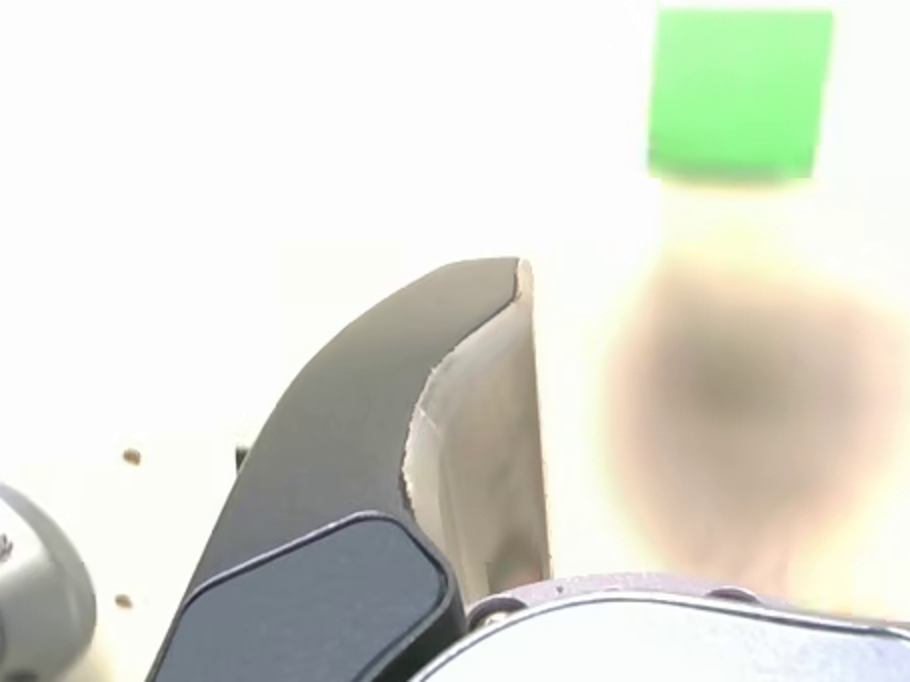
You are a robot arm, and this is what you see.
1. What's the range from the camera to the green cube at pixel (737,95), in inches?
7.2 in.
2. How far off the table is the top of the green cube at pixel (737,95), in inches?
1.5 in.
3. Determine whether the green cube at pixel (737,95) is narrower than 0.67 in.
No.
